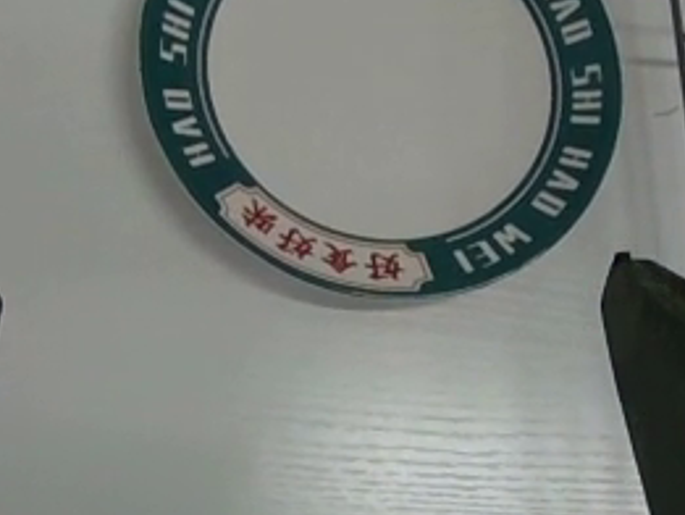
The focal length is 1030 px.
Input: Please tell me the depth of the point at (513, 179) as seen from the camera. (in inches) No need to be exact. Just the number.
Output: 15
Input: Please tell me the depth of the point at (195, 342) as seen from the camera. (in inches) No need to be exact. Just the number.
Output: 14
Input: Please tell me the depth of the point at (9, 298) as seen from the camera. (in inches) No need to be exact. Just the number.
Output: 14
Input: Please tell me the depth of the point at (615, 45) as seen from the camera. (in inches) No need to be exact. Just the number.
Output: 15
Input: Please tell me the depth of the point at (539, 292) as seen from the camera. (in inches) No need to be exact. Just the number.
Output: 15
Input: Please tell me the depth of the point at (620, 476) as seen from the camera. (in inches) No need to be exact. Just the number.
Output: 14
